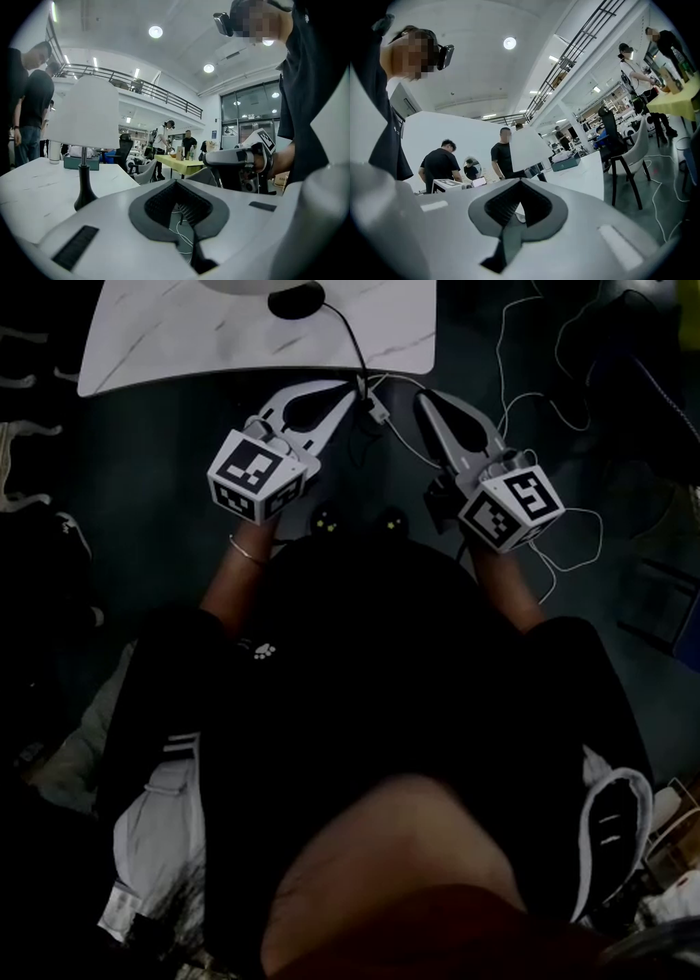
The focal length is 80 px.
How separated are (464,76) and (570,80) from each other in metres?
5.036

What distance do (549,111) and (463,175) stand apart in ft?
12.354

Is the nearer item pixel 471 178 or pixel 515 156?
pixel 515 156

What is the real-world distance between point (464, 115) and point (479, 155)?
226.02 inches

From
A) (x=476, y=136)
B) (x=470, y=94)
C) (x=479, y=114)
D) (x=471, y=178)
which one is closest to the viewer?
(x=471, y=178)

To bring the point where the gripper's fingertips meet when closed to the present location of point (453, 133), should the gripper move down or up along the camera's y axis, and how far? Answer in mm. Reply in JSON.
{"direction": "up", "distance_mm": 188}

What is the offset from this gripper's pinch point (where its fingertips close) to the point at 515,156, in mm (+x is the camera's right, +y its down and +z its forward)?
(-25, 25, 244)

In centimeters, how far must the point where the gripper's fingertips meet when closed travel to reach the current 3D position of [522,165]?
21.3

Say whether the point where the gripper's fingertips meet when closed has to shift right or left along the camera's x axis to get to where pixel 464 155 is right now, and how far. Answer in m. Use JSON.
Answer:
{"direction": "left", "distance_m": 1.453}

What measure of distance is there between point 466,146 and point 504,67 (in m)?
4.322

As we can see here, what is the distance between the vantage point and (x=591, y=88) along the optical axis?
9.079ft

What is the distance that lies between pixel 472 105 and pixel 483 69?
2846 mm

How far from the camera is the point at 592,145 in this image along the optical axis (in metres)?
2.362

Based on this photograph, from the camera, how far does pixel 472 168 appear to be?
178.1 centimetres

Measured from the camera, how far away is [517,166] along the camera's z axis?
0.329m

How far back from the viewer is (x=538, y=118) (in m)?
4.118

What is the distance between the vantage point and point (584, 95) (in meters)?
3.168

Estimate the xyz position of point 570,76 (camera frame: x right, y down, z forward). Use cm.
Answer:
(154.9, -200.4, 209.1)

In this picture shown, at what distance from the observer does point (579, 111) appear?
2.471 meters

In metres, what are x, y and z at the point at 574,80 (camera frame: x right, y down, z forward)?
(1.680, -1.869, 2.114)

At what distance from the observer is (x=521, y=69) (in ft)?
12.284

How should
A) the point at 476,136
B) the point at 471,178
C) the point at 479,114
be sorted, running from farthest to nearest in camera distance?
the point at 479,114 > the point at 476,136 > the point at 471,178

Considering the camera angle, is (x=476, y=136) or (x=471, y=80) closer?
(x=476, y=136)

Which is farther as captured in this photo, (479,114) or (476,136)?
(479,114)

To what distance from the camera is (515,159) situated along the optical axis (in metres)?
0.347

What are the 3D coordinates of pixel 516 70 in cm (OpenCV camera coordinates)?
(-32.5, -384.0, 390.9)

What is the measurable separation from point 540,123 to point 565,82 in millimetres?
2286
